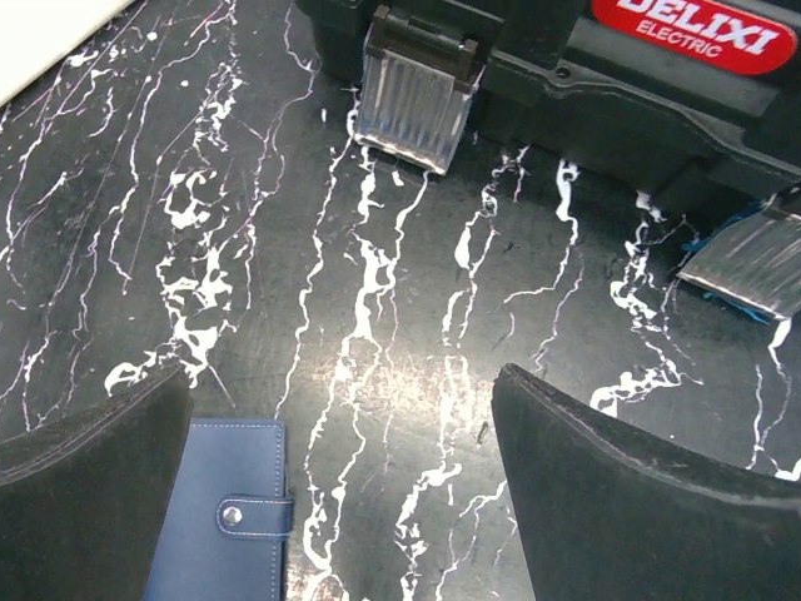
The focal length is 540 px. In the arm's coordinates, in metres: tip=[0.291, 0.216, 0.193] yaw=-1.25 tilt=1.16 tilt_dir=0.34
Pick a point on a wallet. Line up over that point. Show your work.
Wallet: pixel (229, 518)
Going straight down, the gripper lands at: (345, 420)
Gap right in the picture: about -0.063 m
Gap up in the picture: about -0.054 m
Picture right, in the arm's axes = (cos(yaw), sin(yaw)) = (cos(-1.25), sin(-1.25)) = (0.315, -0.949)
Picture up, in the arm's axes = (-sin(yaw), cos(yaw)) = (0.949, 0.315)
Move = gap right * picture right + gap up * picture up = -0.063 * (0.315, -0.949) + (-0.054) * (0.949, 0.315) = (-0.071, 0.043) m
New position = tip + move = (0.291, 0.216) + (-0.071, 0.043) = (0.220, 0.259) m
Length of the move = sqrt((-0.071)^2 + 0.043^2) = 0.083 m
Lined up before moving (within 0.02 m)? 0.083 >= 0.02, so no
